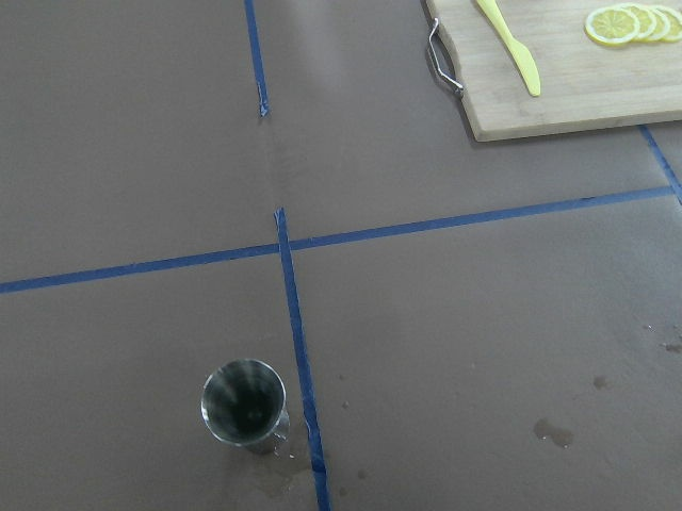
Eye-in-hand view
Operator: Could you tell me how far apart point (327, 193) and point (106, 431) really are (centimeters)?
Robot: 27.9 centimeters.
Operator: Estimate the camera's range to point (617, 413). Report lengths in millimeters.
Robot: 402 millimeters.
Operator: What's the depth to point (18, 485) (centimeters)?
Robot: 36.4 centimeters.
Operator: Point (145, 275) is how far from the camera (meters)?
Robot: 0.440 meters.
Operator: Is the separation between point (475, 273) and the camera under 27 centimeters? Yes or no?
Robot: No.
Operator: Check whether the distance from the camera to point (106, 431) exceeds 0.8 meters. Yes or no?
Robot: No.
